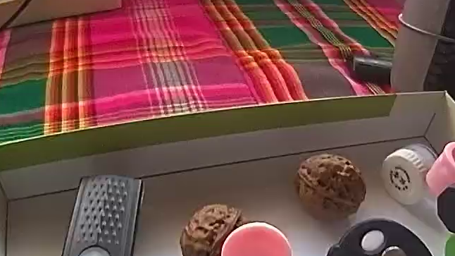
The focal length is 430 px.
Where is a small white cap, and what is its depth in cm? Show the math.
Pixel: (404, 168)
Endpoints: (399, 202), (413, 144)
Size in the image = sqrt((413 - 399)^2 + (202 - 144)^2) = 60 px
Real size: about 3.0 cm
Distance from the camera = focal length * real size / size in the image = 430 * 3.0 / 60 = 21.5 cm
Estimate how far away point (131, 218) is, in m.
0.160
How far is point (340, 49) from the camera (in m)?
0.312
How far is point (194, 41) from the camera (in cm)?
29.7
